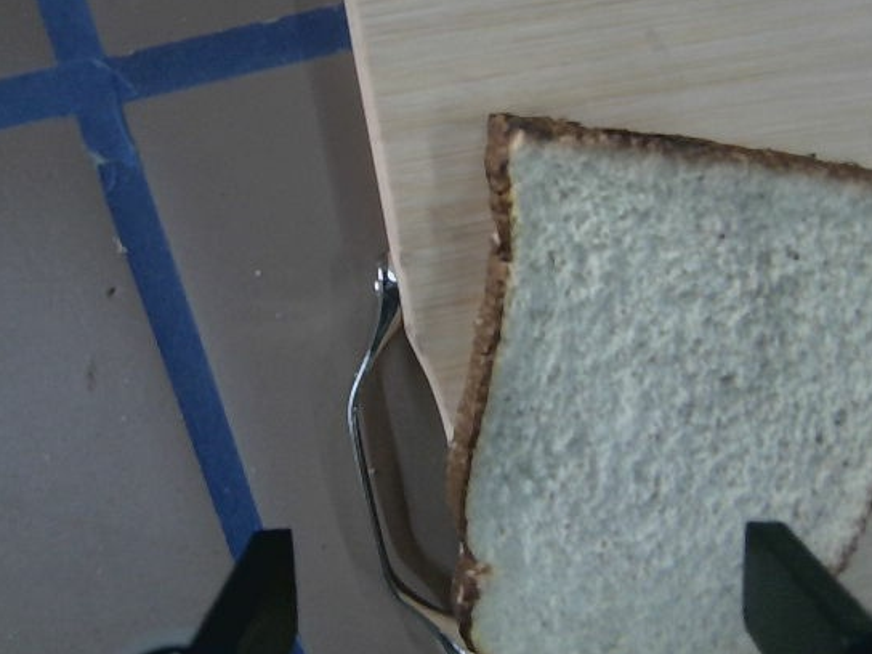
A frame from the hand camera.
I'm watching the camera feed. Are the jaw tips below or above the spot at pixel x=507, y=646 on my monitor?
Above.

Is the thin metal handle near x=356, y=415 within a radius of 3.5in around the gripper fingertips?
Yes.

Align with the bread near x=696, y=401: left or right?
right

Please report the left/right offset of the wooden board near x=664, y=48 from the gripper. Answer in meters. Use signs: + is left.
-0.033

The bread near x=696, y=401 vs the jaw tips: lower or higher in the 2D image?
Higher.

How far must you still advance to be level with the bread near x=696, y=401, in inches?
0.3

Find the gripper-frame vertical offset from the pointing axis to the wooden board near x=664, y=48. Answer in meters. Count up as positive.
0.106

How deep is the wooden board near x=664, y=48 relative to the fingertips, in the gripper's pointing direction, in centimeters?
1.5

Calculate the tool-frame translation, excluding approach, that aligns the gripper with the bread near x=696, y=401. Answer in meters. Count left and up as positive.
(-0.041, 0.029)

